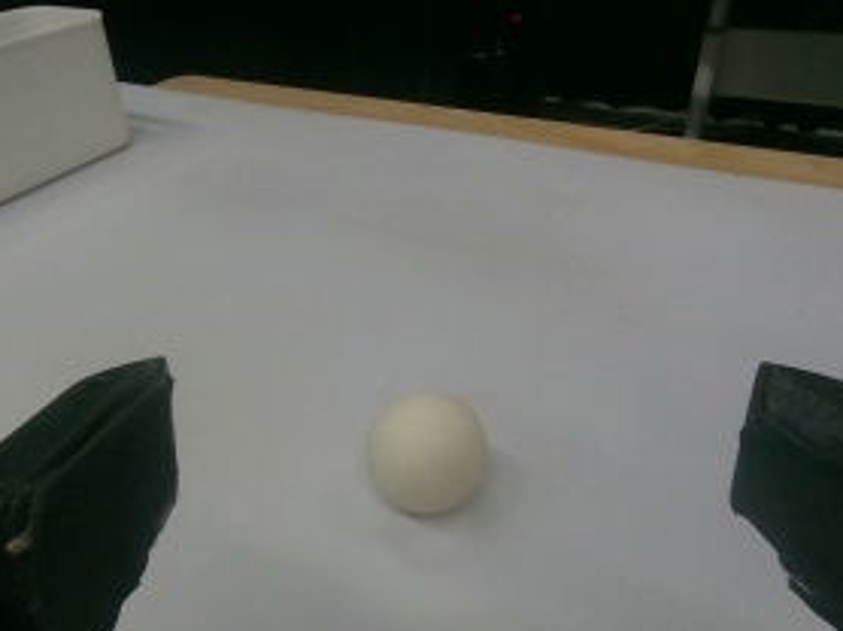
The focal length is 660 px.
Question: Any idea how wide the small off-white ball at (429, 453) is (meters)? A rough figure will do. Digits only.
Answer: 0.04

